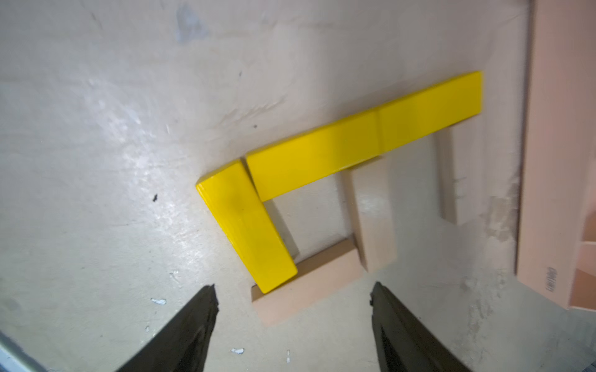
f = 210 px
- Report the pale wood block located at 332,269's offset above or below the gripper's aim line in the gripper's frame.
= down by 4.3 cm
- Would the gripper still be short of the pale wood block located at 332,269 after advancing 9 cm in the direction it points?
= no
